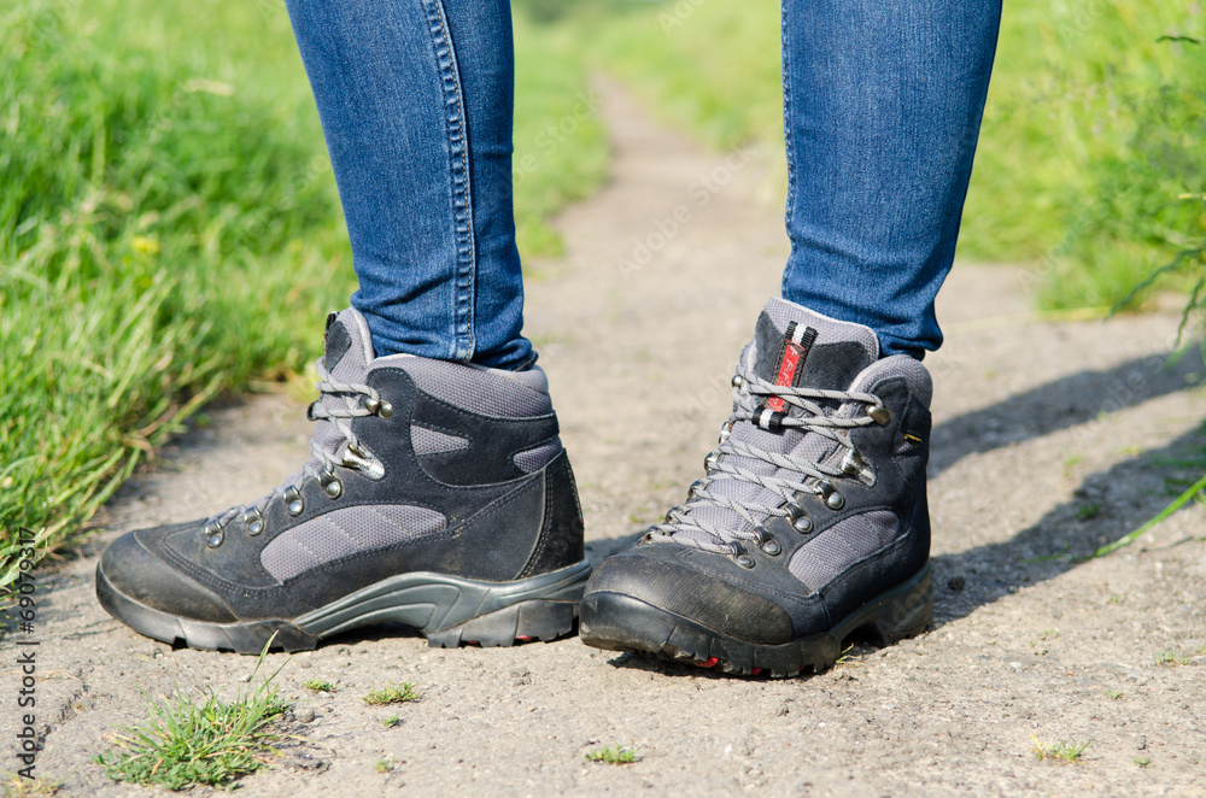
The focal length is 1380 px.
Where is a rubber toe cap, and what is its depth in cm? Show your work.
Location: (691, 598)
Endpoints: (595, 569), (790, 627)
Size in pixels = sqrt((790 - 595)**2 + (627 - 569)**2) = 203 px
Real size ~ 10.8 cm
Distance = focal length * real size / size in pixels = 1380 * 10.8 / 203 = 73.4 cm
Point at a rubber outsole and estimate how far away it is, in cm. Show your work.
Location: (382, 603)
Endpoints: (115, 617), (578, 603)
Size in pixels = sqrt((578 - 115)**2 + (617 - 603)**2) = 463 px
Real size ~ 26.8 cm
Distance = focal length * real size / size in pixels = 1380 * 26.8 / 463 = 79.9 cm
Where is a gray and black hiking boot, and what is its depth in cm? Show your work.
Location: (379, 518)
Endpoints: (100, 602), (567, 464)
Size in pixels = sqrt((567 - 100)**2 + (602 - 464)**2) = 487 px
Real size ~ 28.0 cm
Distance = focal length * real size / size in pixels = 1380 * 28.0 / 487 = 79.3 cm
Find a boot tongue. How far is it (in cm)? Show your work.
Location: (798, 367)
Endpoints: (709, 535), (827, 316)
Size in pixels = sqrt((827 - 709)**2 + (535 - 316)**2) = 249 px
Real size ~ 13.8 cm
Distance = focal length * real size / size in pixels = 1380 * 13.8 / 249 = 76.5 cm
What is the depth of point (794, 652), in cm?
74.4
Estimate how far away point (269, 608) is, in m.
0.786
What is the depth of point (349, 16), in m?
0.729
